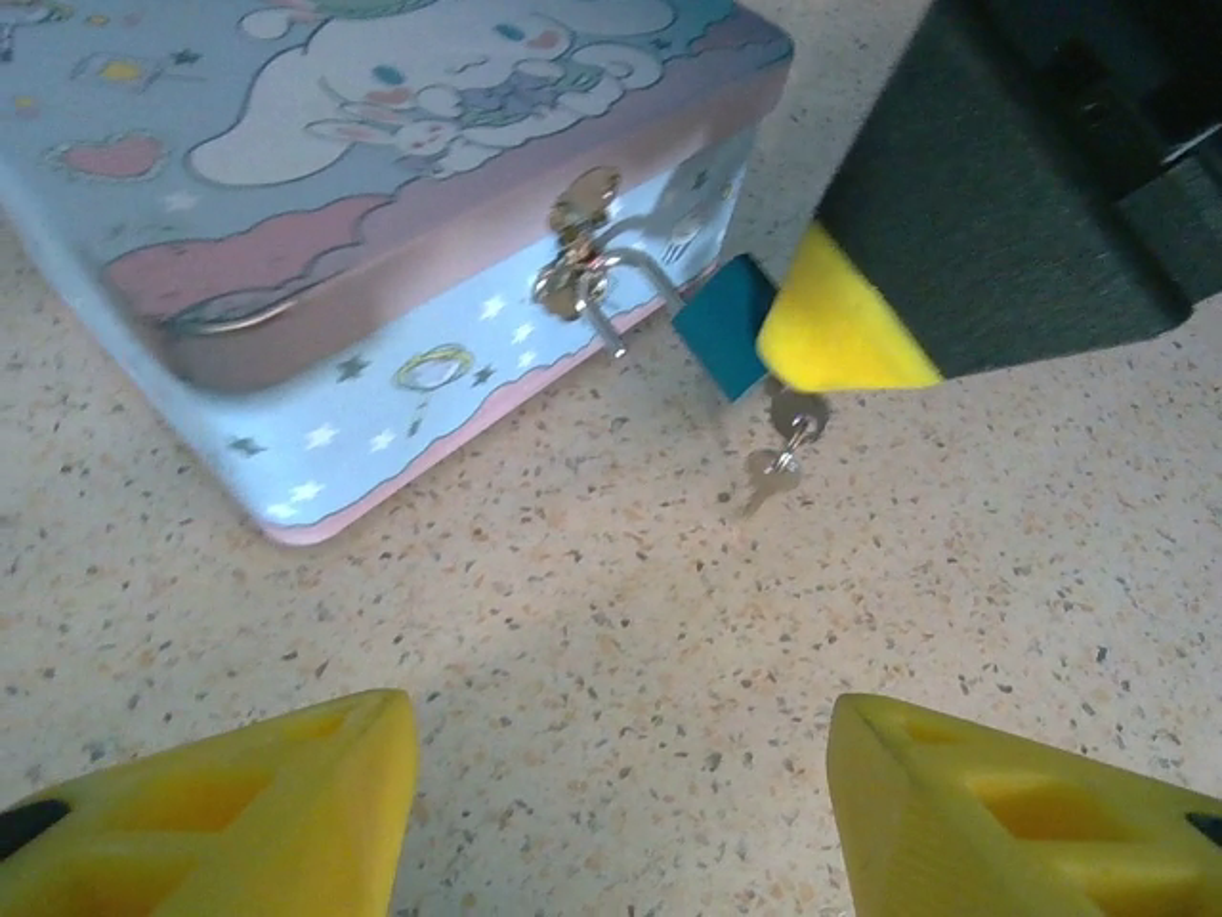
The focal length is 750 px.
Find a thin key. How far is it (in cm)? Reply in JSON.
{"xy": [774, 472], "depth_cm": 21.4}
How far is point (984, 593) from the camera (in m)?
0.21
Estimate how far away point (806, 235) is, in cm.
12.8
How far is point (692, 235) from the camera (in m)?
0.21
